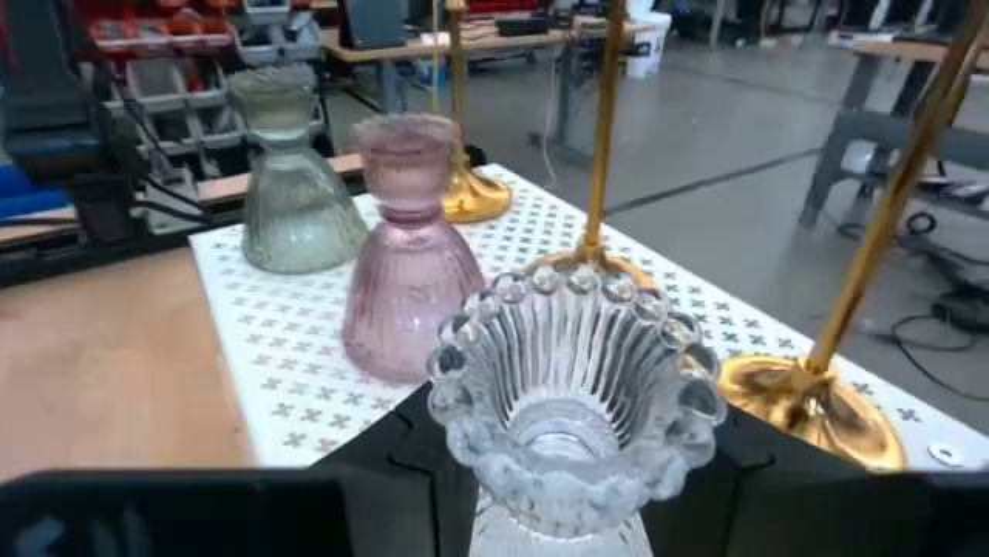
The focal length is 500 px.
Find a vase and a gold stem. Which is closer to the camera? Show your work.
Vase: pixel (418, 273), depth: about 19.3 cm
Gold stem: pixel (949, 85), depth: about 11.2 cm
Compare the depths: 11.2 < 19.3
Answer: gold stem
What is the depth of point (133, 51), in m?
1.733
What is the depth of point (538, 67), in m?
5.176
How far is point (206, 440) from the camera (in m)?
0.343
